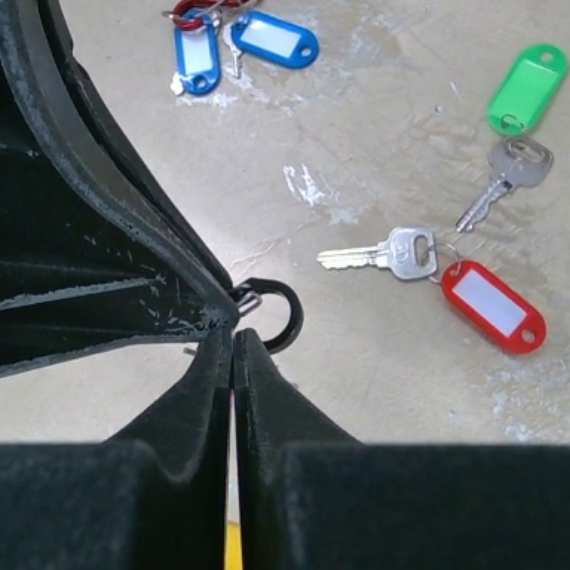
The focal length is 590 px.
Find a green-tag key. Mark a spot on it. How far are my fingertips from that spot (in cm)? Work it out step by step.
Where the fingertips would meet: pixel (232, 340), depth ≈ 15.0 cm
Green-tag key: pixel (518, 106), depth ≈ 26.2 cm
Forward = object depth - fingertip depth = 26.2 - 15.0 = 11.2 cm
Right of the fingertips ≈ 12.9 cm
Down from the fingertips ≈ -9.4 cm
Total distance = √(forward² + right² + down²) = √(11.2² + 12.9² + (-9.4)²) = 19.5 cm
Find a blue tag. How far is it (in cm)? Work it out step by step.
Position in the image: (264, 36)
Opposite edges: (267, 60), (282, 20)
Apparent size = √((282 - 267)² + (60 - 20)²) = 43 px
True size ≈ 2.3 cm
Distance from the camera = focal length × true size / apparent size = 590 × 2.3 / 43 = 31.6 cm
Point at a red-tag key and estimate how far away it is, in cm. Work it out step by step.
Position in the image: (472, 288)
Opposite edges: (447, 269), (539, 346)
Apparent size = √((539 - 447)² + (346 - 269)²) = 120 px
True size ≈ 4.9 cm
Distance from the camera = focal length × true size / apparent size = 590 × 4.9 / 120 = 24.1 cm
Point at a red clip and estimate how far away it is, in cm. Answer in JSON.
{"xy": [205, 2], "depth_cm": 31.3}
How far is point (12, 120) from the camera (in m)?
0.095
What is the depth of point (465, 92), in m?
0.273
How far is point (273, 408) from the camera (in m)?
0.092
